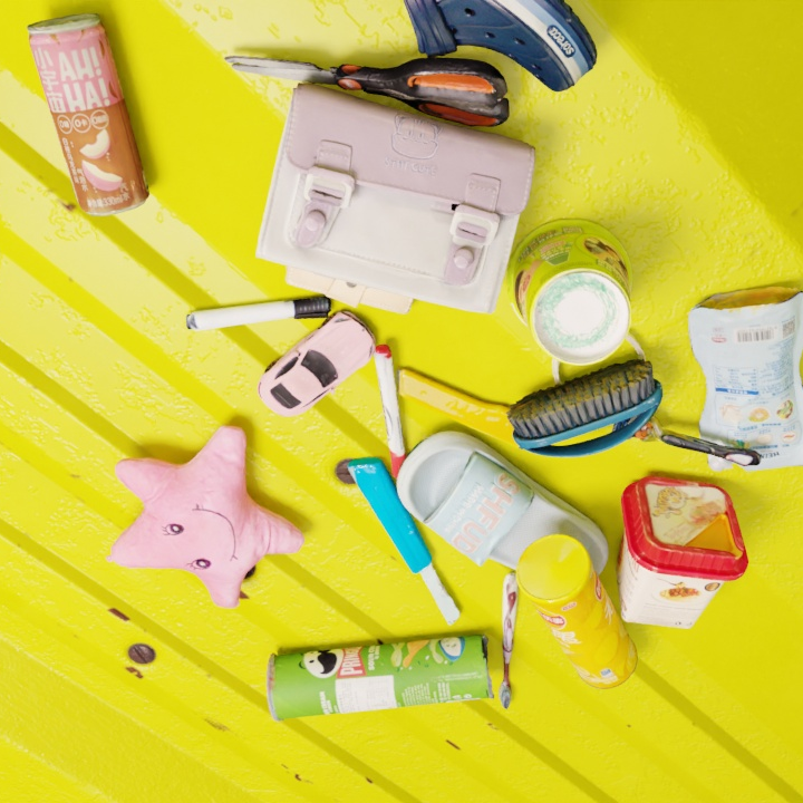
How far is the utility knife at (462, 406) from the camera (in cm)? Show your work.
Opposite edges: (398, 383), (511, 426)
Physical size parallel to the image plane ≈ 11.4 cm
Apparent size = √((511 - 398)² + (426 - 383)²) = 121 px
Focal length ≈ 1020 px
Depth = focal length · physical size / apparent size = 1020 · 11.4 / 121 = 96.1 cm
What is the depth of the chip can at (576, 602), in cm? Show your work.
Opposite edges: (534, 541), (627, 680)
Physical size parallel to the image plane ≈ 16.6 cm
Apparent size = √((627 - 534)² + (680 - 541)²) = 167 px
Depth = focal length · physical size / apparent size = 1020 · 16.6 / 167 = 101.4 cm
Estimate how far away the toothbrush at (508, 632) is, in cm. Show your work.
Opposite edges: (510, 571), (506, 708)
Physical size parallel to the image plane ≈ 14.8 cm
Apparent size = √((510 - 506)² + (708 - 571)²) = 137 px
Depth = focal length · physical size / apparent size = 1020 · 14.8 / 137 = 110.2 cm
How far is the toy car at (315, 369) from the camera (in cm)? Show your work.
Opposite edges: (266, 406), (366, 325)
Physical size parallel to the image plane ≈ 11.7 cm
Apparent size = √((366 - 266)² + (406 - 325)²) = 129 px
Depth = focal length · physical size / apparent size = 1020 · 11.7 / 129 = 92.5 cm
